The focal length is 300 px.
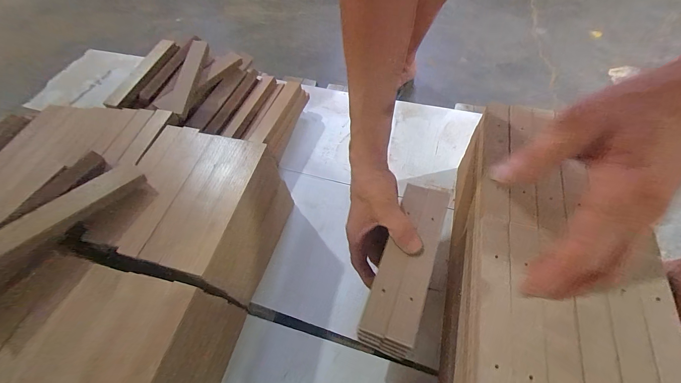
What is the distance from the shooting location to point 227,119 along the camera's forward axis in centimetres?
52.8

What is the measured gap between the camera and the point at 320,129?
0.607 metres

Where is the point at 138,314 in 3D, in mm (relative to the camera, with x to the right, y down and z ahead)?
(-194, 118, 284)

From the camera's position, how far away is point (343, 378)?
0.372 m

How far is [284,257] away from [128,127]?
298mm

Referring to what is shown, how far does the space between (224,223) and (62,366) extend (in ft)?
0.593

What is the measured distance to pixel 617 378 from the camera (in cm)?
23.3

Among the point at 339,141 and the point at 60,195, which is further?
the point at 339,141

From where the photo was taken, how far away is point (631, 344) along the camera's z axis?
0.243 m

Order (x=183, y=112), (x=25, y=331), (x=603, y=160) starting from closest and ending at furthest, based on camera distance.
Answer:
(x=603, y=160)
(x=25, y=331)
(x=183, y=112)

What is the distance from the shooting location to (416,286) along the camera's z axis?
300mm

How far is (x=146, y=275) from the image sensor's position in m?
0.310

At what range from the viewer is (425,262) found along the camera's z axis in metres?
0.312

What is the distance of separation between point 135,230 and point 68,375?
0.140m

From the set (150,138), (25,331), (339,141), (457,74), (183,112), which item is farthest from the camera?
(457,74)

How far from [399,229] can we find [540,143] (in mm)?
157

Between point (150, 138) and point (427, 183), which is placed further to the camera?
point (427, 183)

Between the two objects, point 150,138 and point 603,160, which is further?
point 150,138

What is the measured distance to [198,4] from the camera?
4.286 feet

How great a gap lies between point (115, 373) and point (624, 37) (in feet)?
4.897

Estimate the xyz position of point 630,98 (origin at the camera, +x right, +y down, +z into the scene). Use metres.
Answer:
(0.166, -0.053, 0.169)

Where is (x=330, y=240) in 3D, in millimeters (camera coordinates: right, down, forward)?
(-16, 78, 473)

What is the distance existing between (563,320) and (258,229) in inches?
13.57
